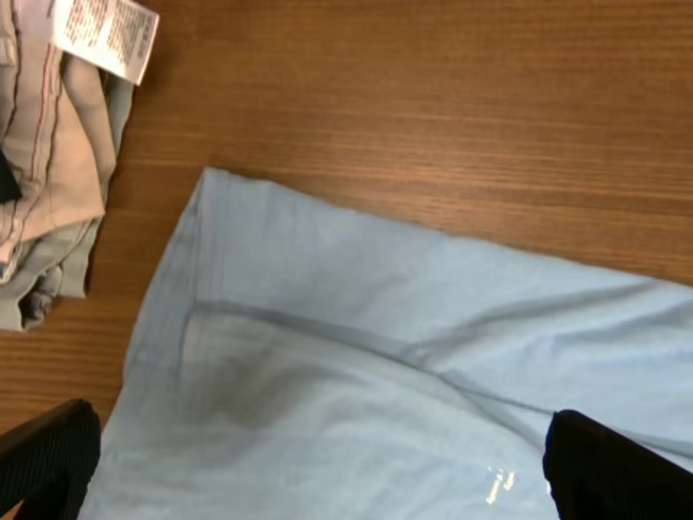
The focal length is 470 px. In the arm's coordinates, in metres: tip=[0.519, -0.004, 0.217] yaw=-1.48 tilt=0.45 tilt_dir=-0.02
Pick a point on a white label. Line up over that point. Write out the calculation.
White label: at (103, 29)
Where the gripper would land: (306, 307)
Gap right in the picture ≈ -0.104 m
Gap up in the picture ≈ 0.148 m
Picture right, in the arm's axes = (cos(yaw), sin(yaw)) = (cos(-1.48), sin(-1.48)) = (0.091, -0.996)
Picture up, in the arm's axes = (-sin(yaw), cos(yaw)) = (0.996, 0.091)
Move = gap right * picture right + gap up * picture up = -0.104 * (0.091, -0.996) + 0.148 * (0.996, 0.091) = (0.138, 0.117) m
New position = tip + move = (0.519, -0.004) + (0.138, 0.117) = (0.657, 0.113) m
Length of the move = sqrt(0.138^2 + 0.117^2) = 0.181 m
Lined up before moving (within 0.02 m)? 0.181 >= 0.02, so no
